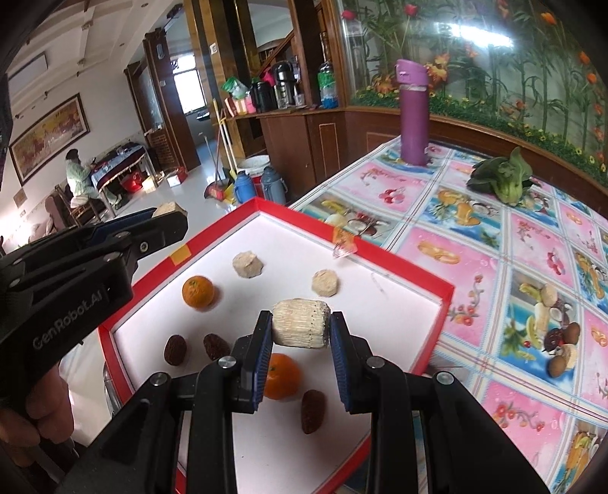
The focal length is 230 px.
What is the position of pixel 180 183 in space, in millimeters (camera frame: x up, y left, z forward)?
(996, 1644, 2776)

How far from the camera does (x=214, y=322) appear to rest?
20.1 cm

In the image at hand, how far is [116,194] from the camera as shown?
2720 mm

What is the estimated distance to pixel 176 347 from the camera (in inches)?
6.64

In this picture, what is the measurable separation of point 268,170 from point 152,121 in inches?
139.63

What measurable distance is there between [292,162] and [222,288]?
4.828ft

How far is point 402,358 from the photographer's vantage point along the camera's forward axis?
0.159 meters

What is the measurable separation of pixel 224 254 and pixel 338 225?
147mm

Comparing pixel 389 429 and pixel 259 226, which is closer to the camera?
pixel 389 429

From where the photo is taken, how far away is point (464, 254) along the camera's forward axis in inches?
8.97

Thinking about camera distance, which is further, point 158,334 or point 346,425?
point 158,334

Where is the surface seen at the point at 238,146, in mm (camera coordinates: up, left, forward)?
(976, 560, 1865)

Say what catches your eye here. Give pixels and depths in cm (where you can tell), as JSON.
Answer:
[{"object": "red-rimmed tray", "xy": [399, 262], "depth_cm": 20.1}, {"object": "pale ridged cylinder", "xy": [301, 327], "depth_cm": 10.7}, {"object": "worktop", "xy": [512, 266]}]

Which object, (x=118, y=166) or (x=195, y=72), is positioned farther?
(x=195, y=72)

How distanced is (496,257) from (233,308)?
306 mm

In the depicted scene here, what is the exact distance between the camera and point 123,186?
9.480ft

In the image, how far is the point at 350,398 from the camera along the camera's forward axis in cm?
6.5

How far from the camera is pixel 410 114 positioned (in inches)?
13.96
